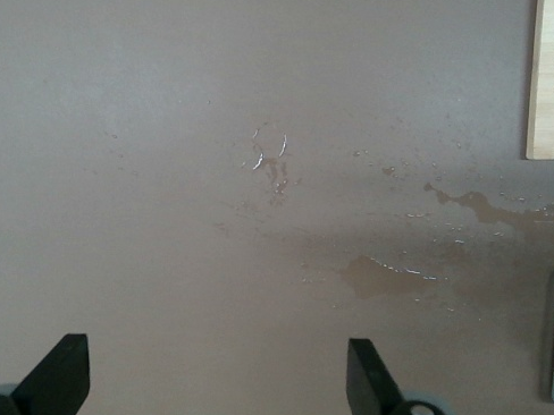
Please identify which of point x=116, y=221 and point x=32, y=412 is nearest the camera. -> point x=32, y=412
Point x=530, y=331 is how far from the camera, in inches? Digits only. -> 25.5
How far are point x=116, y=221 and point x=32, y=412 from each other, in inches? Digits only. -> 19.8
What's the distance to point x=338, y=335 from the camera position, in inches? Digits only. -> 25.0
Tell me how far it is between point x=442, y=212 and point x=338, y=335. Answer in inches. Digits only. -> 8.7
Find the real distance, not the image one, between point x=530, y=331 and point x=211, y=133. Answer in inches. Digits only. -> 20.7
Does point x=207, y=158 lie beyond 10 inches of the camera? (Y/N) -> Y
